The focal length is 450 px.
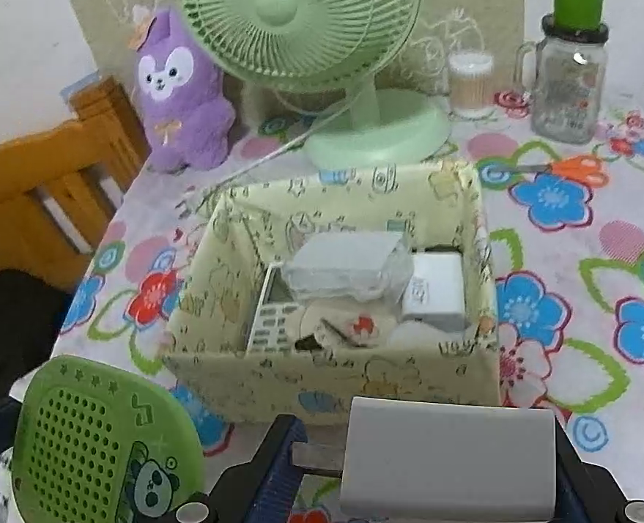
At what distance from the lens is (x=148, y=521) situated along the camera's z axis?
0.368 feet

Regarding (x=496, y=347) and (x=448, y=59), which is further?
(x=448, y=59)

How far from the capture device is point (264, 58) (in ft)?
1.19

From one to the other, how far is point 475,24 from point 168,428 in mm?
556

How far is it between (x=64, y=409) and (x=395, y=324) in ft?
0.76

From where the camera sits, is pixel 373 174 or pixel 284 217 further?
pixel 284 217

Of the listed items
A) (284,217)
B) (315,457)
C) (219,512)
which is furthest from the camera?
(284,217)

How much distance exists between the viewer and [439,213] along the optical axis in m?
0.33

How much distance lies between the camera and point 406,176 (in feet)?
1.02

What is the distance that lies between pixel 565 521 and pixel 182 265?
43.7 cm

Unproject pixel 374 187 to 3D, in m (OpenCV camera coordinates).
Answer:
(0.036, -0.054, 0.321)

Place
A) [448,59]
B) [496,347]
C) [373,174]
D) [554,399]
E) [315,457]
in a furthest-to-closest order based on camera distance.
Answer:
[448,59], [373,174], [554,399], [496,347], [315,457]

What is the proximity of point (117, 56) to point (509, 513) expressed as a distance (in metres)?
0.69

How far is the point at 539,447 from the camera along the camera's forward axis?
0.08 meters

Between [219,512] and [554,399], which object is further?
[554,399]

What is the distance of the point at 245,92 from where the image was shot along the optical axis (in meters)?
0.60

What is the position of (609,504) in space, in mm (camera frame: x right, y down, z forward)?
(52, 46, 63)

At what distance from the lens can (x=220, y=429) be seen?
1.047ft

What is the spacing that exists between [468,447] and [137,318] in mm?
406

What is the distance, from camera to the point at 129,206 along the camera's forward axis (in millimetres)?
571

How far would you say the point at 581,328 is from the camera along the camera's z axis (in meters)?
0.29

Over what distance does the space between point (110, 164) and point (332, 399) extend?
22.74 inches

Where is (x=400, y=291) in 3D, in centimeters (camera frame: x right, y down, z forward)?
(5.4, 2.1, 30.7)
